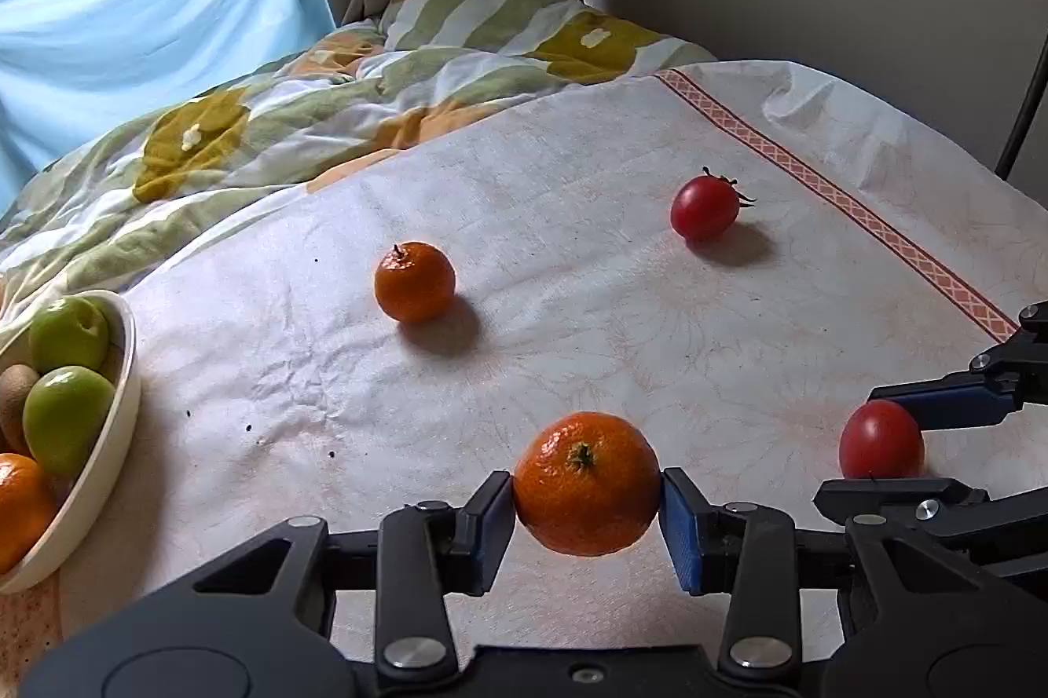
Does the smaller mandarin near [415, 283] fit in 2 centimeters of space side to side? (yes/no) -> no
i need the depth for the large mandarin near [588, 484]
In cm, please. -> 13.4 centimeters
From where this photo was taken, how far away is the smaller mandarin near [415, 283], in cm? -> 24.4 centimeters
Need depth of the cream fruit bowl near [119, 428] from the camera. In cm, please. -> 20.0 centimeters
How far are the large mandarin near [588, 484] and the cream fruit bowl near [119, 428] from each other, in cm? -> 22.3 centimeters
